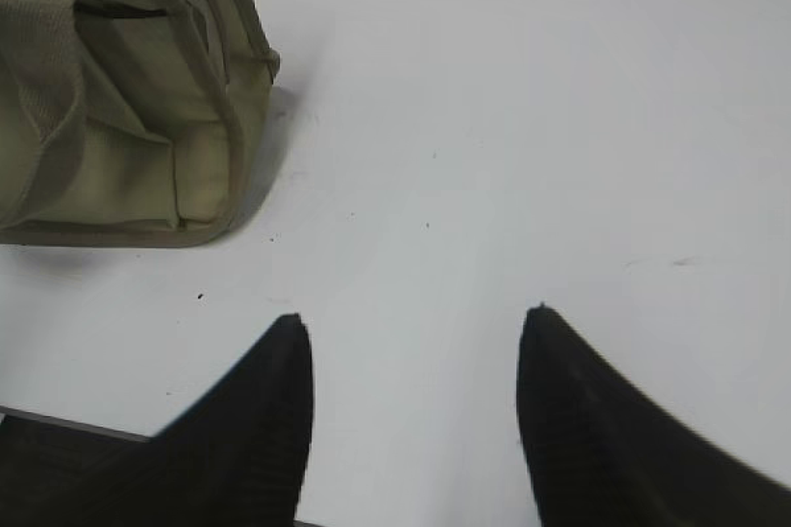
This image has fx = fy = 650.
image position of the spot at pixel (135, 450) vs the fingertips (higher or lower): Lower.
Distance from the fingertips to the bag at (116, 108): 29 cm.
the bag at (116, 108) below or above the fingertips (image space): Above.
